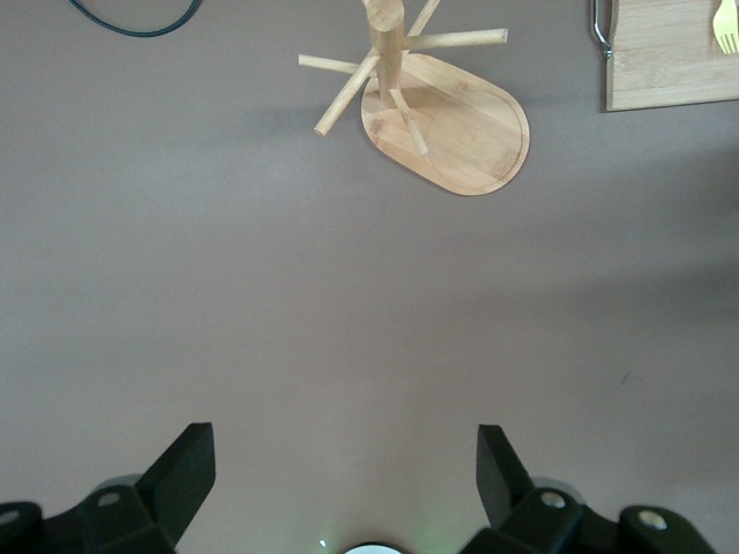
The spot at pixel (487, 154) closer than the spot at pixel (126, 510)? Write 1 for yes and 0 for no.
0

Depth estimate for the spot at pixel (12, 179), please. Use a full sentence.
From the viewpoint of this photo, the spot at pixel (12, 179) is 0.613 m away.

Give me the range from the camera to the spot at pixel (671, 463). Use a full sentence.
Seen from the camera, the spot at pixel (671, 463) lies at a depth of 0.648 m.

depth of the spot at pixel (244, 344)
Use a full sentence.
From where the picture was taken, the spot at pixel (244, 344) is about 0.646 m away.

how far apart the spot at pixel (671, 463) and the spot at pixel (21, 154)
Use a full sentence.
Measured in 3D, the distance from the spot at pixel (671, 463) to the spot at pixel (21, 154) is 1.017 m.

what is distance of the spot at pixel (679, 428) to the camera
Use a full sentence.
The depth of the spot at pixel (679, 428) is 0.637 m.

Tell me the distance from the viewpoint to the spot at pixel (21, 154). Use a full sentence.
The range from the camera to the spot at pixel (21, 154) is 0.606 m.

